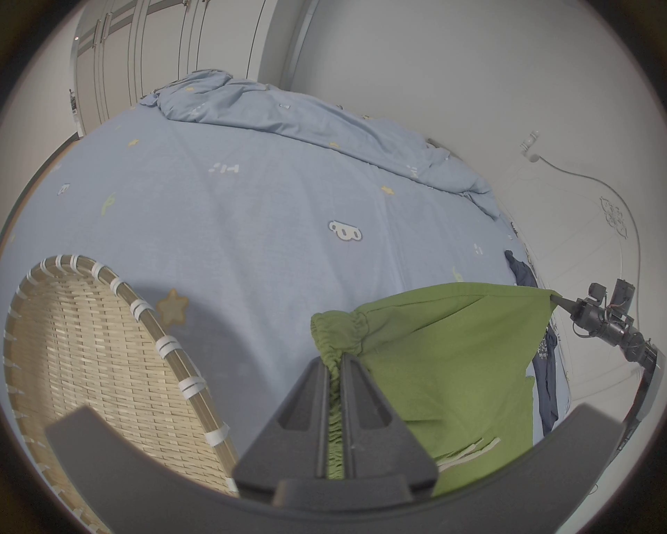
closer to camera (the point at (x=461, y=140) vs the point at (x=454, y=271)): The point at (x=454, y=271)
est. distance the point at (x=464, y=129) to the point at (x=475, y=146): 20.6cm
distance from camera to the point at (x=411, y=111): 101.5cm
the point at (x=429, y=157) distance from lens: 50.1cm
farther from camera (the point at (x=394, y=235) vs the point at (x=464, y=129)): The point at (x=464, y=129)
